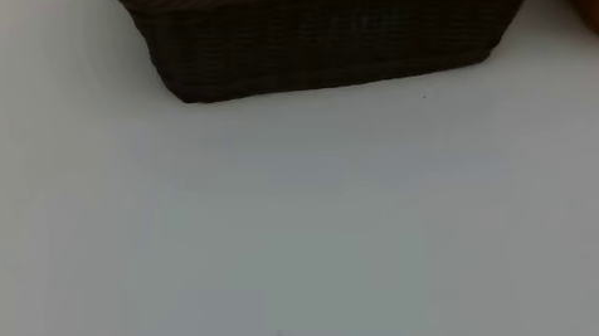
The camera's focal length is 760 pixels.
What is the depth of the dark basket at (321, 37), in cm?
53.6
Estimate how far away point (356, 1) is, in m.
0.490
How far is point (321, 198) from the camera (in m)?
0.493
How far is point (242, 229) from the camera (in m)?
0.475
